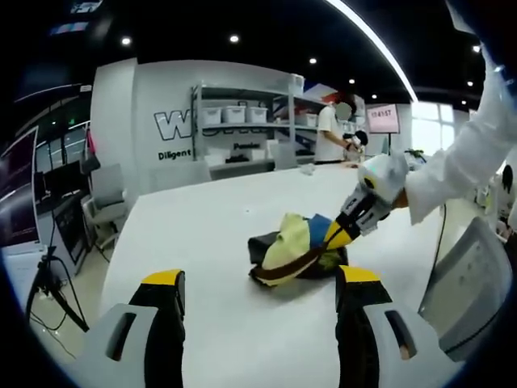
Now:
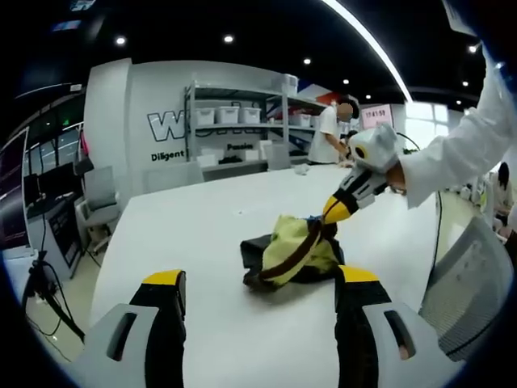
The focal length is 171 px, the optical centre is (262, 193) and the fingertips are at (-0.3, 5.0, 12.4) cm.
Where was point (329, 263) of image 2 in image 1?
[332, 261]
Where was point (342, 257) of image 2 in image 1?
[345, 256]
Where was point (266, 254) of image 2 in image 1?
[270, 252]
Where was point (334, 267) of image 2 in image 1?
[337, 265]
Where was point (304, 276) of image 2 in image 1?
[308, 273]
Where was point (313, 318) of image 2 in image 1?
[316, 314]
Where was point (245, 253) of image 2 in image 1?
[253, 249]
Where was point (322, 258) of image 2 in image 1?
[326, 256]
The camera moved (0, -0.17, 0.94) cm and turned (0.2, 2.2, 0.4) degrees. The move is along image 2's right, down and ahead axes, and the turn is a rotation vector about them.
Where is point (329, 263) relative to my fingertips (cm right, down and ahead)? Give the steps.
Same point in image 1: (332, 261)
Lens distortion: too large to triangulate
Estimated depth ~ 29.0 cm
Right of the camera ~ 12.8 cm
Down from the camera ~ 13.5 cm
From the fingertips = (right, down, depth) - fingertips = (12.8, 13.5, 29.0) - (-0.3, 5.0, 12.4) = (13.1, 8.5, 16.6) cm
Would closing now pinch that exact spot? no
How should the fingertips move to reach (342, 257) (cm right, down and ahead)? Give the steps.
Same point in image 1: (345, 256)
Lens distortion: too large to triangulate
Estimated depth ~ 27.9 cm
Right of the camera ~ 14.9 cm
Down from the camera ~ 11.9 cm
From the fingertips = (right, down, depth) - fingertips = (14.9, 11.9, 27.9) - (-0.3, 5.0, 12.4) = (15.2, 6.9, 15.5) cm
Would closing now pinch that exact spot? no
